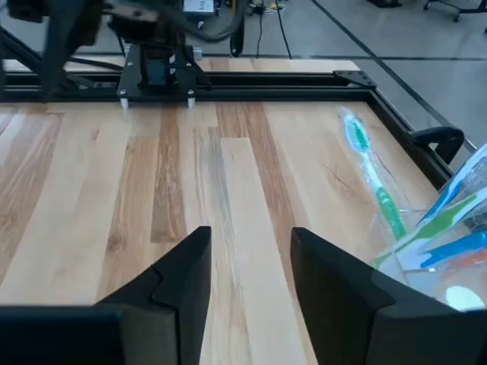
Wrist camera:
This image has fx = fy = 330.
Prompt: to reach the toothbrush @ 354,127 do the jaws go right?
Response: Yes.

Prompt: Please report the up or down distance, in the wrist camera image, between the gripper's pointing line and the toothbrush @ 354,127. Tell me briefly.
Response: Looks like 8 mm up.

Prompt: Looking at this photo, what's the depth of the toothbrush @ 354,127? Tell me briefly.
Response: Somewhere near 251 mm.

